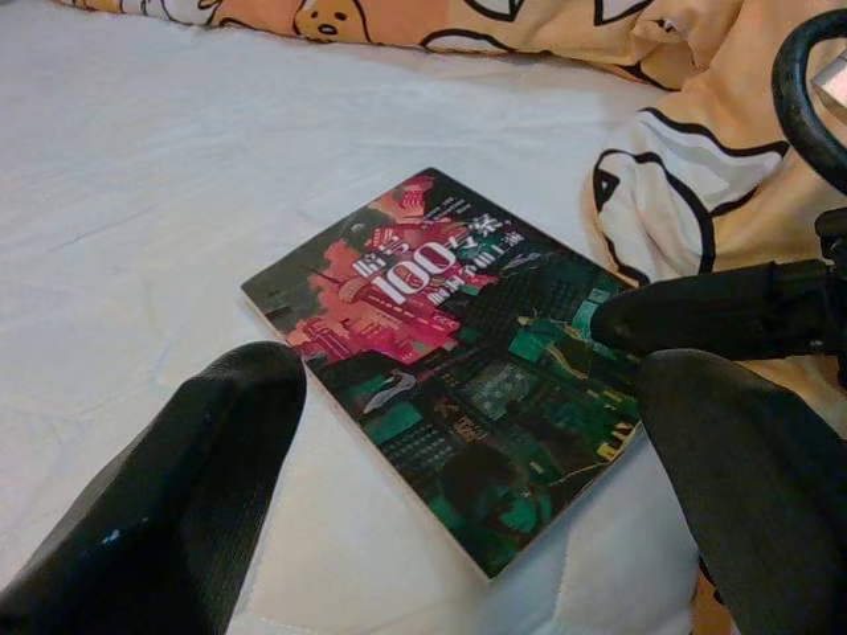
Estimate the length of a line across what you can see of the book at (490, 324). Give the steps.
Actual span ≈ 14.1 cm
Opposite edges: (365, 433), (576, 252)
Span in pixels = sqrt((576 - 365)^2 + (433 - 252)^2) = 278 px
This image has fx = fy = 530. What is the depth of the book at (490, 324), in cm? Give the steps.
Depth = focal length * actual span / span in pixels = 530 * 14.1 / 278 = 26.9 cm
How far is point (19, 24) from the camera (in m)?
0.78
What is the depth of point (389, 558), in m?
0.21
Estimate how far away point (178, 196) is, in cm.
39.4
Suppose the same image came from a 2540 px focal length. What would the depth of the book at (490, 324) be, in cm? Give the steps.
Depth = focal length * actual span / span in pixels = 2540 * 14.1 / 278 = 128.8 cm
